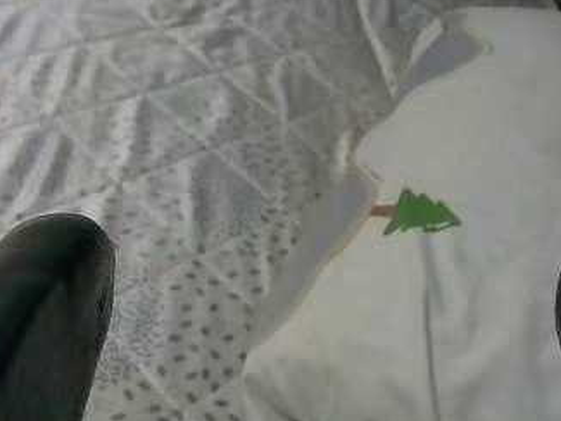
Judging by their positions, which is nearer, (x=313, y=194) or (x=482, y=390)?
(x=482, y=390)

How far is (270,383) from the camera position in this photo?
39.9 cm

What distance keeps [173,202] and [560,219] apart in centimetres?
30.1

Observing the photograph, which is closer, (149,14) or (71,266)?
(71,266)

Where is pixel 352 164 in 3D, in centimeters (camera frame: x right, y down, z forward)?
(5.3, -3.3, 50.5)

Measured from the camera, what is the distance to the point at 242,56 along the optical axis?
0.764 m

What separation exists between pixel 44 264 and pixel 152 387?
382 millimetres

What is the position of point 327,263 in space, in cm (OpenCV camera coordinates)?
(2.8, 3.2, 41.7)

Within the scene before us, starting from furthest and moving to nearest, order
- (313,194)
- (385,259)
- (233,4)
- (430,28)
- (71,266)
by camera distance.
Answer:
(233,4) > (430,28) > (313,194) > (385,259) > (71,266)

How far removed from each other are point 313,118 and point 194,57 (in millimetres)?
144

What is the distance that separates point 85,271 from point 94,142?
21.14 inches

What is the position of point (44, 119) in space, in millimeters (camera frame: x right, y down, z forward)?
(-204, -78, 614)

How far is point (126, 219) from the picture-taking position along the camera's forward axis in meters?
0.547

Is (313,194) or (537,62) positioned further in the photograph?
(313,194)

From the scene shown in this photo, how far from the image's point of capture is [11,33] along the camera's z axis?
27.41 inches

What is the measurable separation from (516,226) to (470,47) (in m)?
0.237

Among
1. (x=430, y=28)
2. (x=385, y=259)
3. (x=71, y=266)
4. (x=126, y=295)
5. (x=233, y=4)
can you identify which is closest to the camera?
(x=71, y=266)

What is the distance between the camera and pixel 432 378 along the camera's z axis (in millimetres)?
357

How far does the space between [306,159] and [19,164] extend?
25.0cm

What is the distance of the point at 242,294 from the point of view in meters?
0.517

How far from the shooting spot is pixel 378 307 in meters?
0.380

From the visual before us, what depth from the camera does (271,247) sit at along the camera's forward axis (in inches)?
22.10

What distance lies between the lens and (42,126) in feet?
1.986
